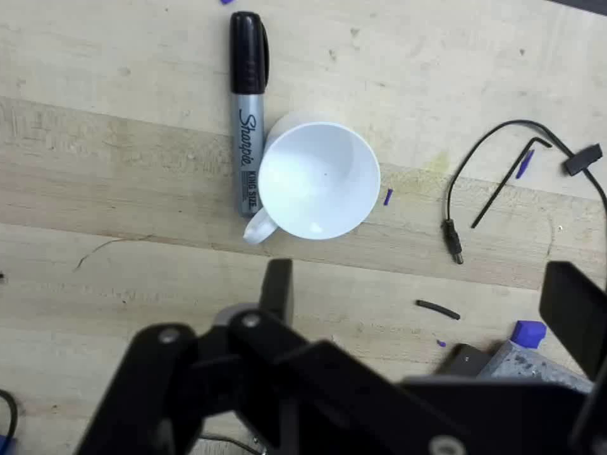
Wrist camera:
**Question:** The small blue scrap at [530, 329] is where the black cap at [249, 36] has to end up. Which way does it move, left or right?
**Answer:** right

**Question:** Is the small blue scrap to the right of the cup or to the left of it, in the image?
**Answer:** right

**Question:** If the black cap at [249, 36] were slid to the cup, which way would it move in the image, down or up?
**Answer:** down

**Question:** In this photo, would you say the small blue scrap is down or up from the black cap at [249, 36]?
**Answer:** down

